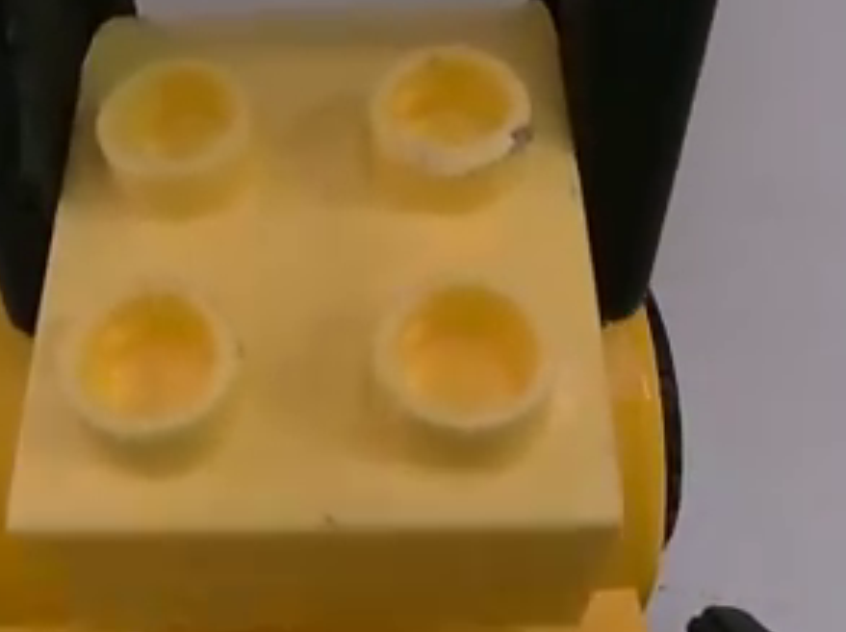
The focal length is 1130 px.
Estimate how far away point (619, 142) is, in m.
0.072
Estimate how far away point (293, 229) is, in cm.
6.9
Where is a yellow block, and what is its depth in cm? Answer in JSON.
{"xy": [316, 399], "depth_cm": 6.3}
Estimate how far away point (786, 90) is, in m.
0.138
